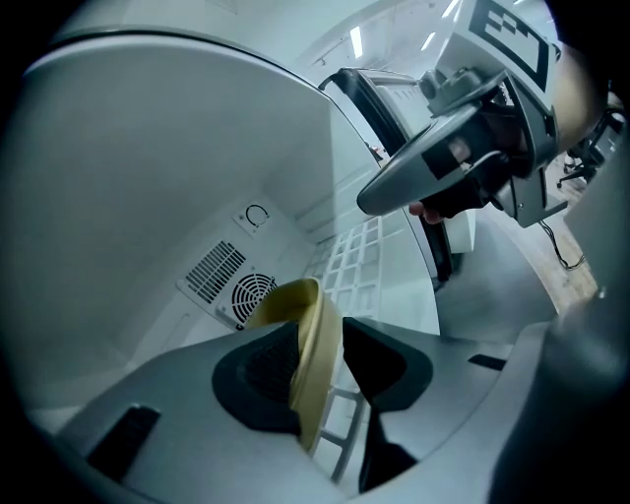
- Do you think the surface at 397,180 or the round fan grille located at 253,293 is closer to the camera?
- the surface at 397,180
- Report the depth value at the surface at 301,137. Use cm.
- 18.9 cm
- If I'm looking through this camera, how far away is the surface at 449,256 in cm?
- 26.6 cm
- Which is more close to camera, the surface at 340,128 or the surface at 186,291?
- the surface at 186,291
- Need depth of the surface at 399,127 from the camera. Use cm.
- 16.0 cm
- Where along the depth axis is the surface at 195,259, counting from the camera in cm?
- 16.9 cm
